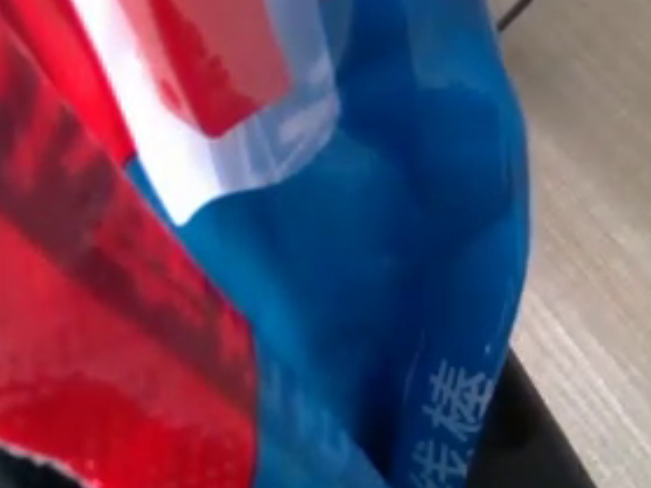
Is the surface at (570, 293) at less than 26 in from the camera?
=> yes
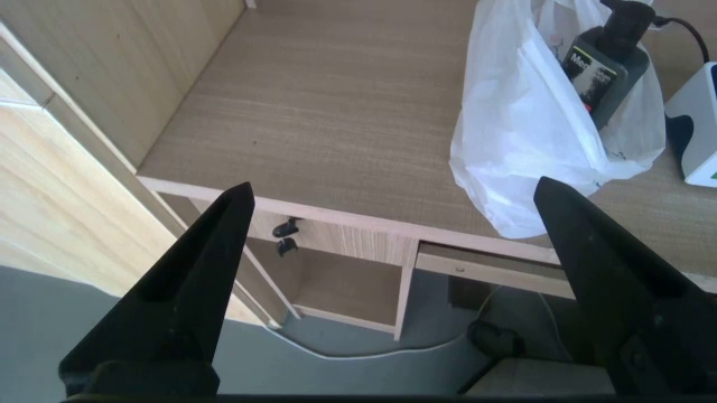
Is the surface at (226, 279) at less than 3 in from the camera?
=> no
